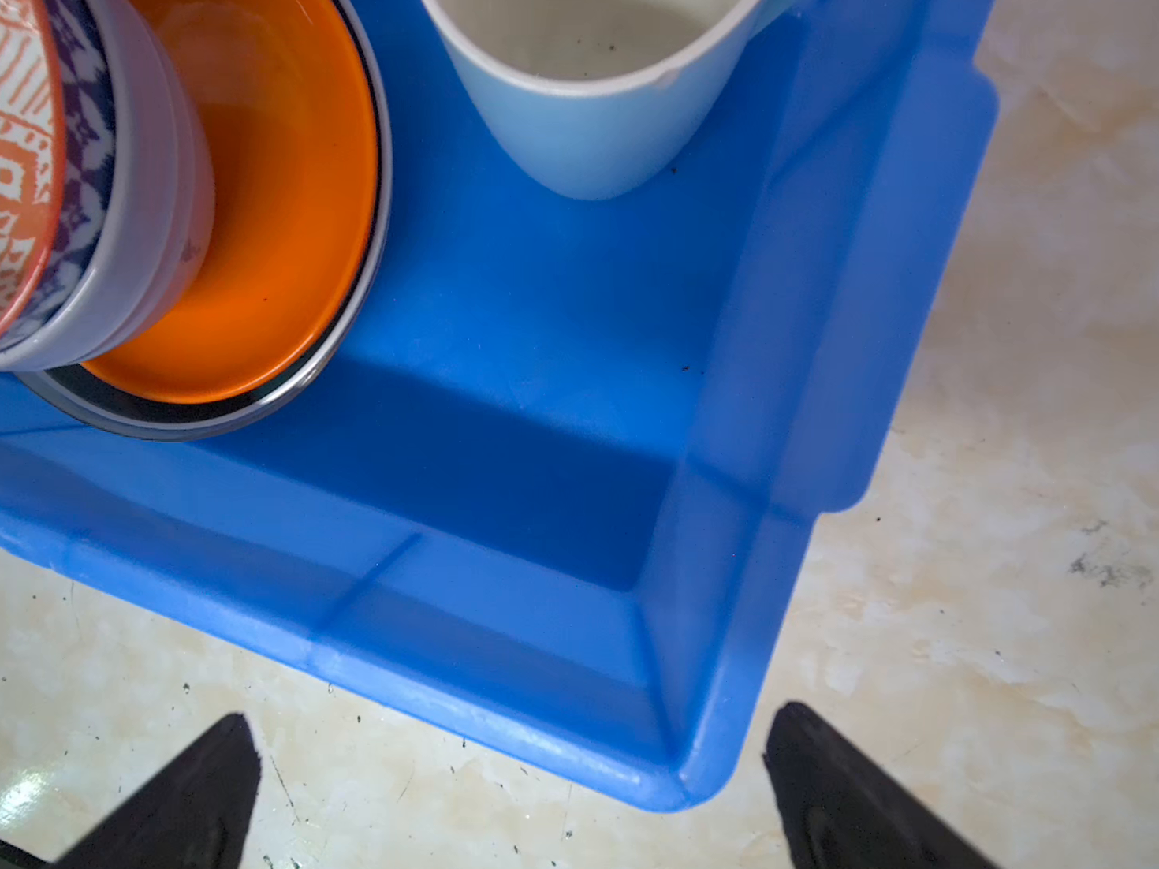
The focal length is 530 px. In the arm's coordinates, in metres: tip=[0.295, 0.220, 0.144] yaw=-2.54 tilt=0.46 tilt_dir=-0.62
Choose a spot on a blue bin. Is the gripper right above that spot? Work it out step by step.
Blue bin: at (504, 534)
Going straight down, the gripper lands at: (560, 548)
Offset right in the picture ≈ -0.024 m
Offset up in the picture ≈ 0.006 m
Picture right, in the arm's axes = (cos(yaw), sin(yaw)) = (cos(-2.54), sin(-2.54)) = (-0.824, -0.566)
Picture up, in the arm's axes = (-sin(yaw), cos(yaw)) = (0.566, -0.824)
Move = offset right · picture right + offset up · picture up = -0.024 · (-0.824, -0.566) + 0.006 · (0.566, -0.824) = (0.023, 0.009) m
New position = tip + move = (0.295, 0.220) + (0.023, 0.009) = (0.318, 0.229) m
Length of the move = √(0.023² + 0.009²) = 0.025 m
Lined up (within 0.02 m)? 0.025 ≥ 0.02, so no
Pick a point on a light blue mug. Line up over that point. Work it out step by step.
Light blue mug: at (636, 77)
Going straight down, the gripper lands at: (560, 548)
Offset right in the picture ≈ 0.024 m
Offset up in the picture ≈ 0.118 m
Picture right, in the arm's axes = (cos(yaw), sin(yaw)) = (cos(-2.54), sin(-2.54)) = (-0.824, -0.566)
Picture up, in the arm's axes = (-sin(yaw), cos(yaw)) = (0.566, -0.824)
Move = offset right · picture right + offset up · picture up = 0.024 · (-0.824, -0.566) + 0.118 · (0.566, -0.824) = (0.047, -0.111) m
New position = tip + move = (0.295, 0.220) + (0.047, -0.111) = (0.342, 0.109) m
Length of the move = √(0.047² + (-0.111)²) = 0.121 m
Lined up before moving (within 0.02 m)? 0.121 ≥ 0.02, so no
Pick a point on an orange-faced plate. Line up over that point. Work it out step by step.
Orange-faced plate: at (258, 41)
Going straight down, the gripper lands at: (560, 548)
Offset right in the picture ≈ -0.103 m
Offset up in the picture ≈ 0.177 m
Picture right, in the arm's axes = (cos(yaw), sin(yaw)) = (cos(-2.54), sin(-2.54)) = (-0.824, -0.566)
Picture up, in the arm's axes = (-sin(yaw), cos(yaw)) = (0.566, -0.824)
Move = offset right · picture right + offset up · picture up = -0.103 · (-0.824, -0.566) + 0.177 · (0.566, -0.824) = (0.185, -0.088) m
New position = tip + move = (0.295, 0.220) + (0.185, -0.088) = (0.480, 0.132) m
Length of the move = √(0.185² + (-0.088)²) = 0.205 m
Lined up before moving (within 0.02 m)? 0.205 ≥ 0.02, so no
